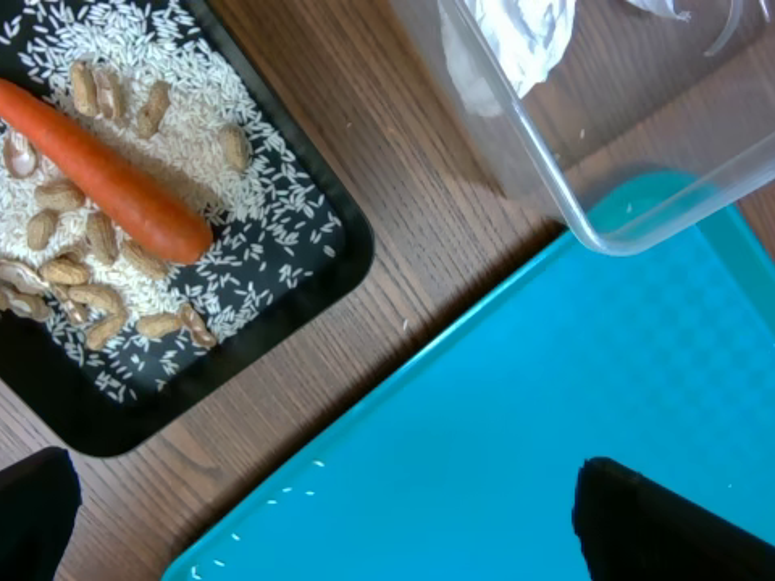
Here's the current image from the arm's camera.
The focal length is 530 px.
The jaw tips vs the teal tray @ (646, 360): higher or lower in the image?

Lower

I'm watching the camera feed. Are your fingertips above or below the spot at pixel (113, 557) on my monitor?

Above

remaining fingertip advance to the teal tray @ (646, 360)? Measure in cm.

About 19.0 centimeters

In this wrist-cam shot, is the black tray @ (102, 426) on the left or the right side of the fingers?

Left

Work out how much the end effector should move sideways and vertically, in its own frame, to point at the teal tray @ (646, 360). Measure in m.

0.190 meters right, 0.101 meters down

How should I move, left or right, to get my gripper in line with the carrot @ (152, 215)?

Left

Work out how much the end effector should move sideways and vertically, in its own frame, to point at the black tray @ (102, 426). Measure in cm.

12.2 centimeters left, 11.9 centimeters down

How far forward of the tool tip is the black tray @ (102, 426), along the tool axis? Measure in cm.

About 15.2 centimeters

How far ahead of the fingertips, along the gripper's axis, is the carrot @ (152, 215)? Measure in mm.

About 167 millimeters

